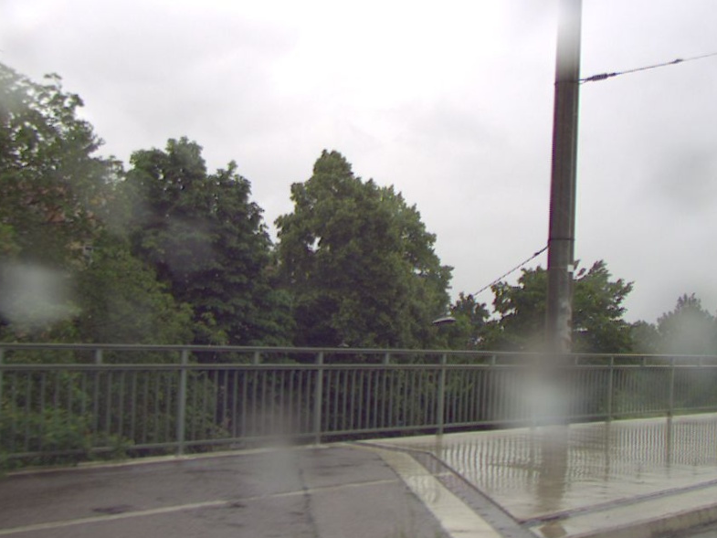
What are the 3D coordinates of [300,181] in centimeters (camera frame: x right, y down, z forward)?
(-304, -432, 4715)

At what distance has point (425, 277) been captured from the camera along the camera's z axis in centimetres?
5623

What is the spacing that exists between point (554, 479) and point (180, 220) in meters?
28.6

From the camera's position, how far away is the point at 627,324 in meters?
52.4

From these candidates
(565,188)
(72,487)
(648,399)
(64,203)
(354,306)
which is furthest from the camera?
(354,306)

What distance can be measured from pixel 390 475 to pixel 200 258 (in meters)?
28.2

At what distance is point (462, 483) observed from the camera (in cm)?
858

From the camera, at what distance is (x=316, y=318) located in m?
45.1

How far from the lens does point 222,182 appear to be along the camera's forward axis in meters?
38.5

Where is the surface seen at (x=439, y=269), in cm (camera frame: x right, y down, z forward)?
(601, 7, 6950)

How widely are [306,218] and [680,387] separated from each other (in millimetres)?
28745

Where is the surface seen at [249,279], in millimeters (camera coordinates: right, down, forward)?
(-4452, 391, 36879)

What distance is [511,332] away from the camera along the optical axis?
53091 mm

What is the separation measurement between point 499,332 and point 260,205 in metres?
20.7

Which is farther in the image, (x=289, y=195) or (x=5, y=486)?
(x=289, y=195)

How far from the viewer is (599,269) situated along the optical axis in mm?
58644

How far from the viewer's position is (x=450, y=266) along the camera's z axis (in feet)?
226

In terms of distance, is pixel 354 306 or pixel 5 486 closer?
pixel 5 486

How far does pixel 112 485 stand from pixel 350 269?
37.6 m

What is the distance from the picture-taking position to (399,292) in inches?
1786

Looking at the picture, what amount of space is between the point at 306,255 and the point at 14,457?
3718cm

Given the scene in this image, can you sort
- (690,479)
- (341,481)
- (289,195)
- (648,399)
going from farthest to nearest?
1. (289,195)
2. (648,399)
3. (690,479)
4. (341,481)

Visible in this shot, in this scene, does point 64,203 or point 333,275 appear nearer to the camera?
point 64,203
